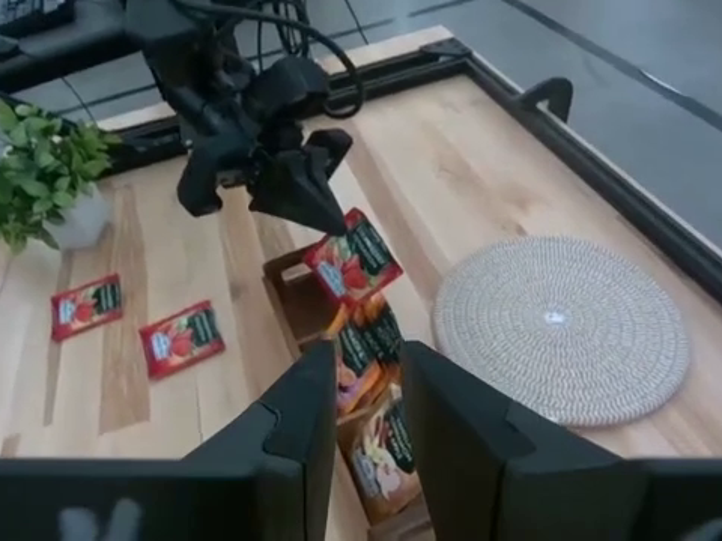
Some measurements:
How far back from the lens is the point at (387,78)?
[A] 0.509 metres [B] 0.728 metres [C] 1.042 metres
[B] 0.728 metres
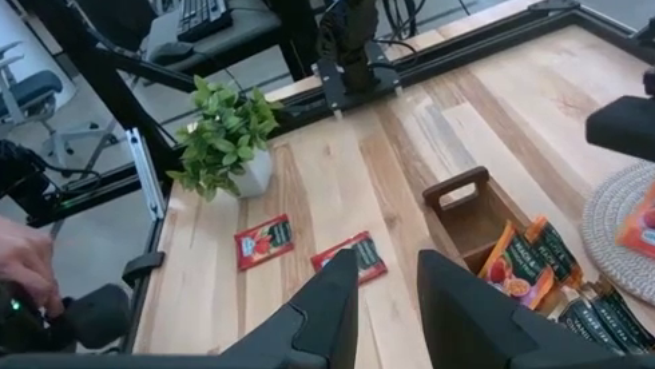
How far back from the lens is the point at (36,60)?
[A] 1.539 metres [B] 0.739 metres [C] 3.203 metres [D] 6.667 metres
[C] 3.203 metres
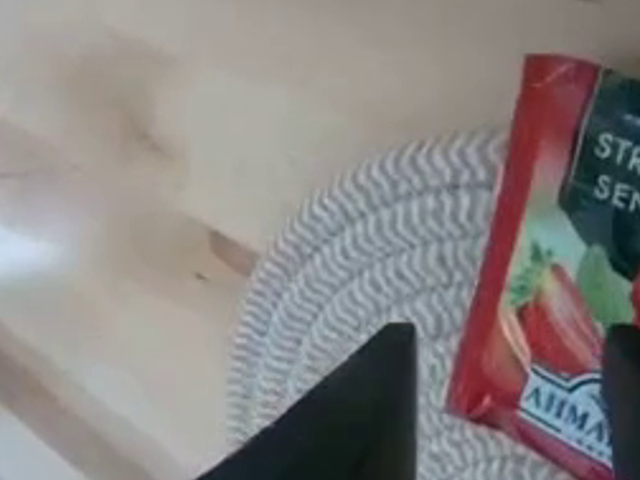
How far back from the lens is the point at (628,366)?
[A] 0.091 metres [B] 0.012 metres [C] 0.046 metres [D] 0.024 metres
[A] 0.091 metres
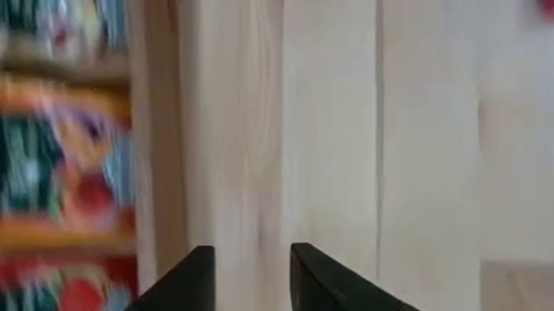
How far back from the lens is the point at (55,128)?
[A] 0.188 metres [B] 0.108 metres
[A] 0.188 metres
